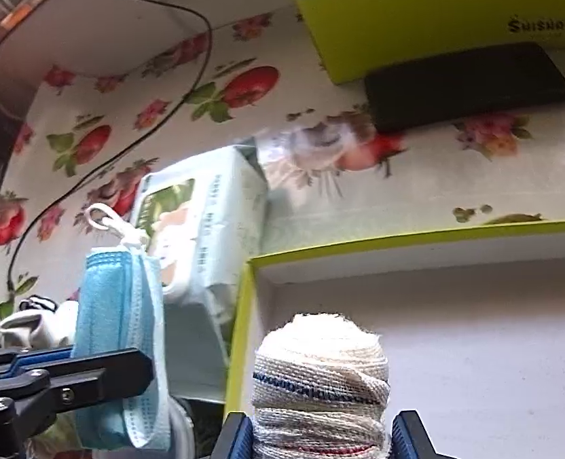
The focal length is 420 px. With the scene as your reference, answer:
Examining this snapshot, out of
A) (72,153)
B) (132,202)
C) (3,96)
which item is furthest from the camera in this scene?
(3,96)

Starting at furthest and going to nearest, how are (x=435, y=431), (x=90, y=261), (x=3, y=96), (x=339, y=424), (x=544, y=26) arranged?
(x=3, y=96), (x=544, y=26), (x=435, y=431), (x=90, y=261), (x=339, y=424)

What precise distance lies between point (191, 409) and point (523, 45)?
386 mm

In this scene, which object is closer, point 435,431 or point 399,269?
point 435,431

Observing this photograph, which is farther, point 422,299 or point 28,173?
point 28,173

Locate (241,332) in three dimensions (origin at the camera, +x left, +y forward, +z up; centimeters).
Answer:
(2.4, 23.2, -5.8)

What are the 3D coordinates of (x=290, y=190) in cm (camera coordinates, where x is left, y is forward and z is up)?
(-0.6, 32.2, 3.0)

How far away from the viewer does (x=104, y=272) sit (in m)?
0.159

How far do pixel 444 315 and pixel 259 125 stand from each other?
0.247 metres

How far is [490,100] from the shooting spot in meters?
0.281

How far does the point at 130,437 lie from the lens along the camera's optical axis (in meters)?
0.140

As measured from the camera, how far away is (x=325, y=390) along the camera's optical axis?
10.1cm

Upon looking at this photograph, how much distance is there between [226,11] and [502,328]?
50.1 cm

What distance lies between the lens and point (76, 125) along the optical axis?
57.0 centimetres

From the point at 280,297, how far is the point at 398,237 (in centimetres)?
9.1

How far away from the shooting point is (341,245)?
0.235 m

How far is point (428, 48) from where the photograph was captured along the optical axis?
0.327m

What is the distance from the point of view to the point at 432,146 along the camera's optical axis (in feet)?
0.950

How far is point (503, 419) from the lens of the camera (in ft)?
0.571

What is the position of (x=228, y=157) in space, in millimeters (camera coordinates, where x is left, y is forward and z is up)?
(37, 282, 50)

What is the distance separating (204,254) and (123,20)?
46.2cm

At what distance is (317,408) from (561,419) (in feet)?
0.498
